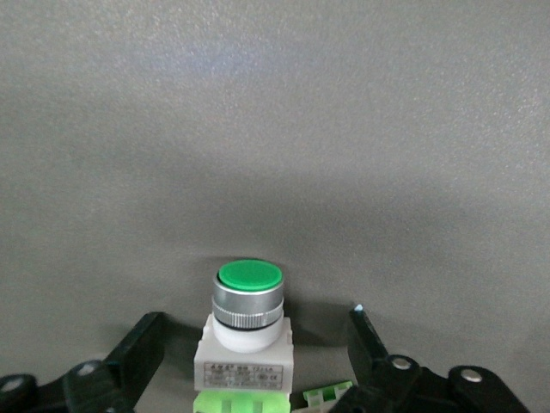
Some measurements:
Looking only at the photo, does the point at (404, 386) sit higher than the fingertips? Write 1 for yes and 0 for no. 0
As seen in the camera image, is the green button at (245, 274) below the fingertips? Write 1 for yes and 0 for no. 0
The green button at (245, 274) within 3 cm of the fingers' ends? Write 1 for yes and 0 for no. 0
